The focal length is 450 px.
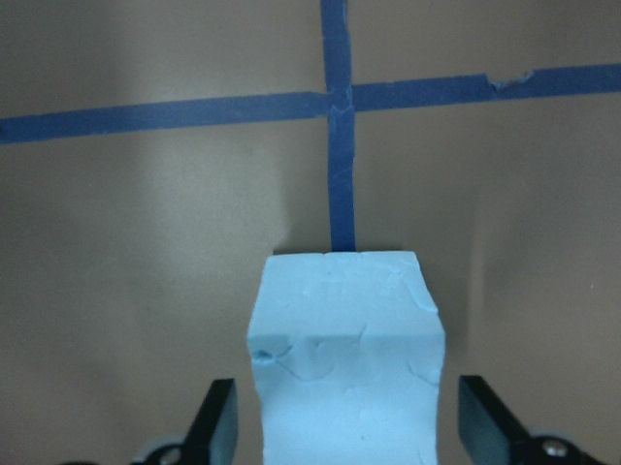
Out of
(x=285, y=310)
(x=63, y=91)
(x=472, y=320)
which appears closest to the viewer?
(x=285, y=310)

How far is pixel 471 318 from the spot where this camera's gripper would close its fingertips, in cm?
7.1

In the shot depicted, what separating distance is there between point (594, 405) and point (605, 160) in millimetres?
115

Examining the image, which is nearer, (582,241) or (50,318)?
(582,241)

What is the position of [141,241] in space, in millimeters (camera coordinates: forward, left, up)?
(193, 73, -4)

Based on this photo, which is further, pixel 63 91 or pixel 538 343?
pixel 538 343

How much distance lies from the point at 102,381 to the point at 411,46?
0.667 feet

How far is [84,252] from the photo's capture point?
0.196 meters

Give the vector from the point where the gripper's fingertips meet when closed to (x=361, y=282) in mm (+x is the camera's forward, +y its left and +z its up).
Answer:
(5, -6, 39)

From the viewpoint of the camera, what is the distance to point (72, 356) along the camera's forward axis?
0.214 metres

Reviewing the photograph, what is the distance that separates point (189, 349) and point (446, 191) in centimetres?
13.4

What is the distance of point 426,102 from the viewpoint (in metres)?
0.168

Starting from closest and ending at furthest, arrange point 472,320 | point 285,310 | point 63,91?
point 285,310 → point 63,91 → point 472,320

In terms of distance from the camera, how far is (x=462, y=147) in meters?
0.173

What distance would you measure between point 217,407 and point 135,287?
9.0cm

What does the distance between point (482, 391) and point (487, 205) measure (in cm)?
7.6

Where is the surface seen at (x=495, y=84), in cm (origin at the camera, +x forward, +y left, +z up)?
(16.5, -6.7, 5.4)

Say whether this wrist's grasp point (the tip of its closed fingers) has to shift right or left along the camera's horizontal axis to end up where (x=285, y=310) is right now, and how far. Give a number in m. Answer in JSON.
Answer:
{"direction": "left", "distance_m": 0.021}

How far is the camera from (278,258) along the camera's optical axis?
19.0 centimetres

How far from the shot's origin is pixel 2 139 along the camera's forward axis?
182 mm

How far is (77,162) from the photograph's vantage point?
183 mm

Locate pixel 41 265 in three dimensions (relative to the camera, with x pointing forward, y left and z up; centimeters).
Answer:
(19.9, 12.0, -1.5)

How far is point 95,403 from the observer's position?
0.223 meters

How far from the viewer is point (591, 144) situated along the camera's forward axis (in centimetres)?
17.0

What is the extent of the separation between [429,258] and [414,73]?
0.242 feet

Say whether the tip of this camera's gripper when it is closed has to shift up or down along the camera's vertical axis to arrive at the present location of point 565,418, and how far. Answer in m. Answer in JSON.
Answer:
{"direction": "down", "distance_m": 0.029}

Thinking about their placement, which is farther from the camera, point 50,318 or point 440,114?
point 50,318
